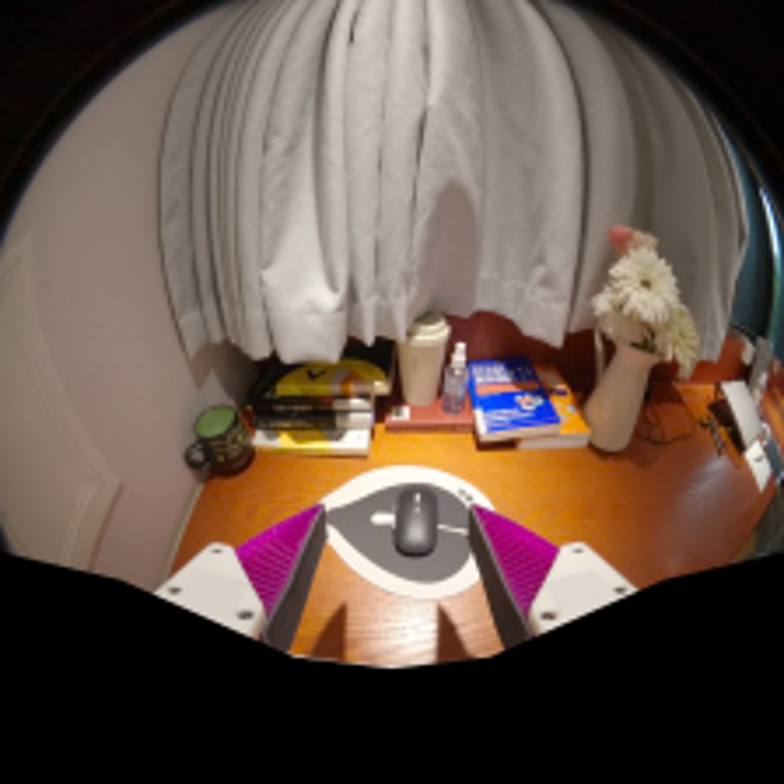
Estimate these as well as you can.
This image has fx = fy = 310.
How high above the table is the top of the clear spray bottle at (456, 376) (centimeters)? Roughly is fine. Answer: roughly 15 centimeters
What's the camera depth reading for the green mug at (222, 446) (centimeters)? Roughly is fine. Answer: roughly 43 centimeters
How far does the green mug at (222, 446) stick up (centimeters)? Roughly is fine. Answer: roughly 10 centimeters
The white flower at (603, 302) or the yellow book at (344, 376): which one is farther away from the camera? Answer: the yellow book
